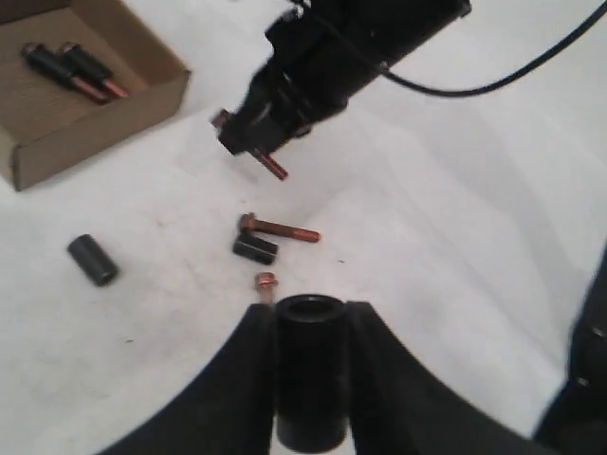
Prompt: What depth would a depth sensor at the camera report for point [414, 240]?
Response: ~46.5 centimetres.

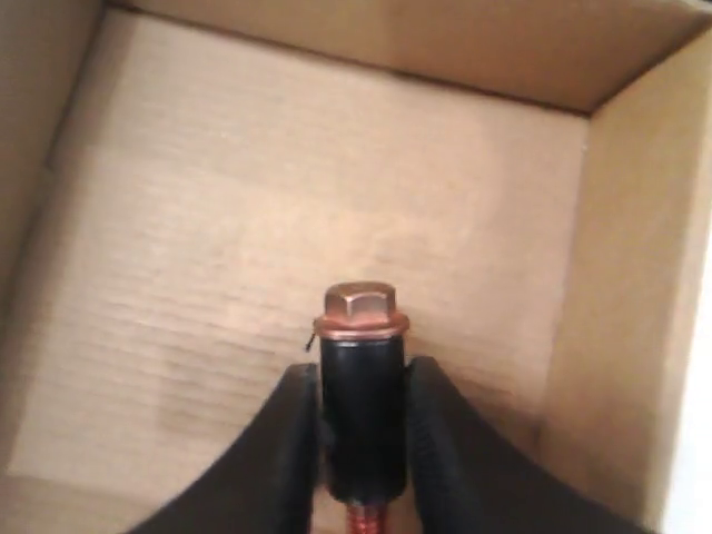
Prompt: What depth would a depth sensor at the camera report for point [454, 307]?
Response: ~14.0 centimetres.

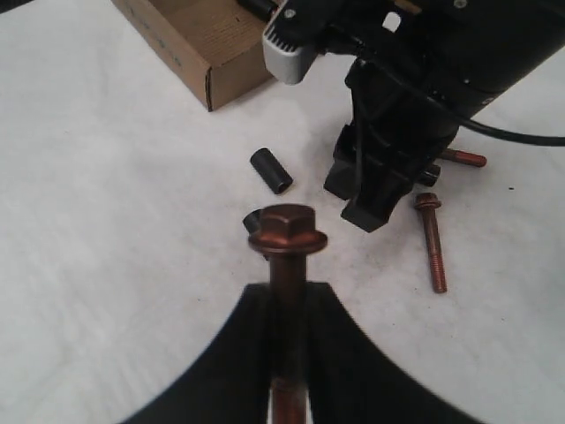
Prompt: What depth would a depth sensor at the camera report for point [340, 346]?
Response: ~8.3 centimetres.

